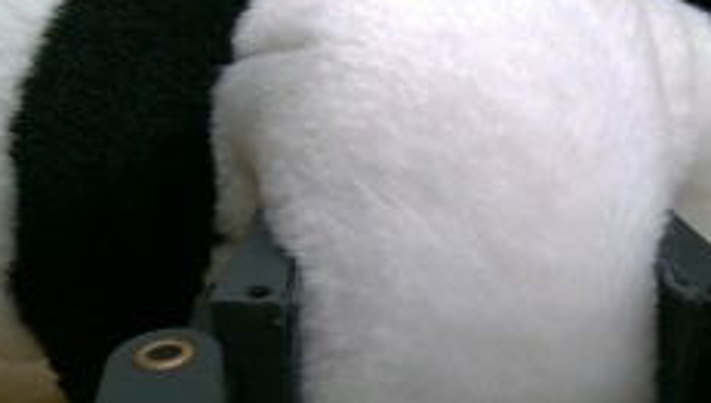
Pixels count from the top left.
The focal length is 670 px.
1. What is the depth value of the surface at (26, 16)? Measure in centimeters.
About 9.3 centimeters.
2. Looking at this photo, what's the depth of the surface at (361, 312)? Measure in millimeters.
Depth: 78 millimeters.
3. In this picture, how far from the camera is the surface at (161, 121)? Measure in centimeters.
It's about 9.6 centimeters away.
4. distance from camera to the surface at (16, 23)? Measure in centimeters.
Its depth is about 9.2 centimeters.
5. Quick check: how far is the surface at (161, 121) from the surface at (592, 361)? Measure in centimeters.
Around 6.5 centimeters, point to point.
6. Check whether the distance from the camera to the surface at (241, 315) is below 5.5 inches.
yes
